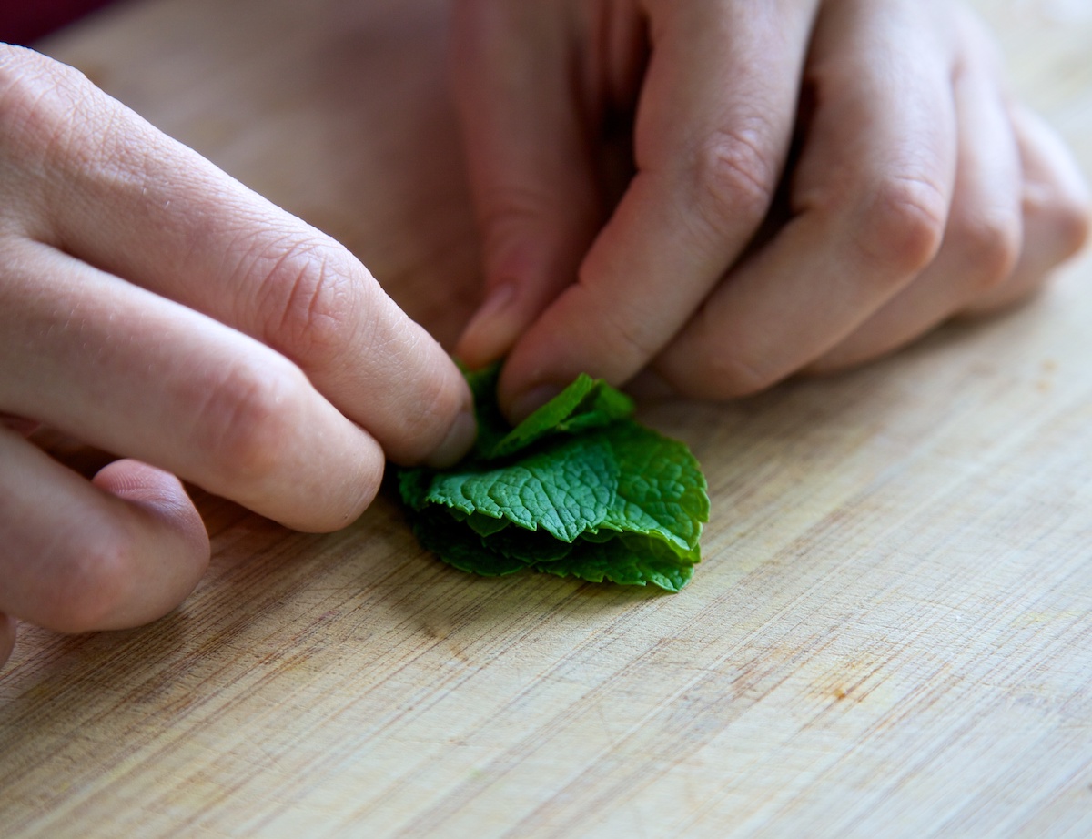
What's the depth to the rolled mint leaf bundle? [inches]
7.6
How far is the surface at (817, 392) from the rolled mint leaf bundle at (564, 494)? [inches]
2.0
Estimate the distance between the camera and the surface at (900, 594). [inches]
7.5
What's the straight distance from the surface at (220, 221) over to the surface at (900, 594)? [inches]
3.8
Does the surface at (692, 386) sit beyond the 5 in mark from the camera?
Yes.
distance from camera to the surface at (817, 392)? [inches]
8.8
